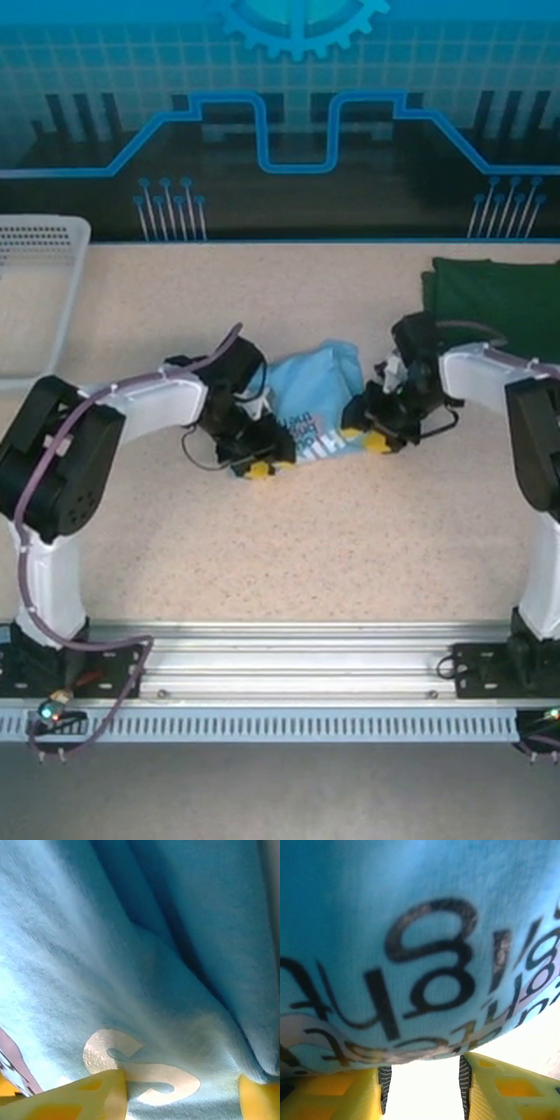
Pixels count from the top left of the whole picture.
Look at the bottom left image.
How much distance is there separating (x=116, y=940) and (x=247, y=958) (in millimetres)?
29

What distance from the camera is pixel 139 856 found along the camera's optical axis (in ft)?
0.22

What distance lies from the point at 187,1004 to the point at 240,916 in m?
0.03

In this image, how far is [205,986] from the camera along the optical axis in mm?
75

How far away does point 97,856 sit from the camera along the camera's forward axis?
6.7 cm

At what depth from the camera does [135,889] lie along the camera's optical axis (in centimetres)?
6.9

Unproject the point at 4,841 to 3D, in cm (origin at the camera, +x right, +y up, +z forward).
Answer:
(-3.0, 3.1, 7.4)

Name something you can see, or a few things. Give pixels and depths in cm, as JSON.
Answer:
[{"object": "shirt", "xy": [164, 971], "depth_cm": 7.4}]

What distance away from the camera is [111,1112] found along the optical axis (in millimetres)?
79

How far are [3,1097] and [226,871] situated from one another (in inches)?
6.16

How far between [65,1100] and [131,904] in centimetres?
4.7

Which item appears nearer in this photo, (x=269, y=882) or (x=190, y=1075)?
(x=269, y=882)

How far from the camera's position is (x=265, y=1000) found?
2.65 inches

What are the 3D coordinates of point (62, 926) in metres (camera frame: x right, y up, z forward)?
(-0.019, 0.013, 0.079)

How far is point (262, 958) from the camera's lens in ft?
0.21

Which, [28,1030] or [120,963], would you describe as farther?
[28,1030]

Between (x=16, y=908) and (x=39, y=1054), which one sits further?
(x=39, y=1054)

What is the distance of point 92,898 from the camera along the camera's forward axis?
69 mm
